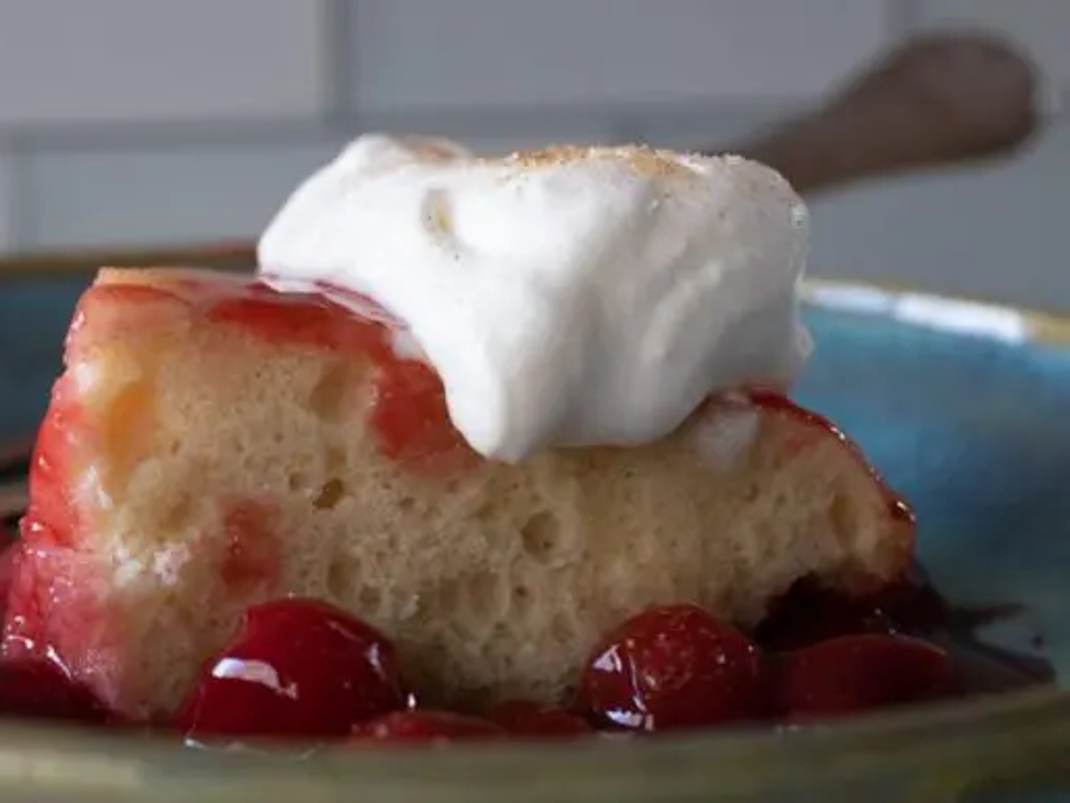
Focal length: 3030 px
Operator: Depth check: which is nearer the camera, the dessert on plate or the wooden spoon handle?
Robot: the dessert on plate
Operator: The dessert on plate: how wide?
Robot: 3.2 inches
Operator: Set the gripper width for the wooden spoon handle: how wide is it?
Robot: 0.7 inches
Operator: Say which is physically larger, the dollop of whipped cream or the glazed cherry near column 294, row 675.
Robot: the dollop of whipped cream
